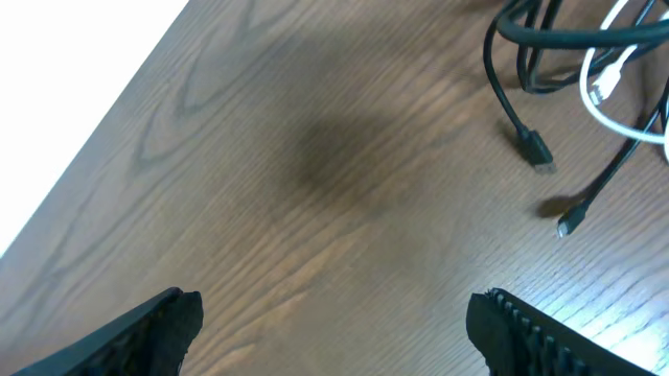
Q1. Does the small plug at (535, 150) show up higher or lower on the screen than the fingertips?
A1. Higher.

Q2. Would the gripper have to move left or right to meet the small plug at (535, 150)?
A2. right

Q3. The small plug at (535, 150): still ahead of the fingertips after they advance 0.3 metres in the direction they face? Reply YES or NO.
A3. NO.

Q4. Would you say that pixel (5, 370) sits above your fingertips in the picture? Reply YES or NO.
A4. NO.

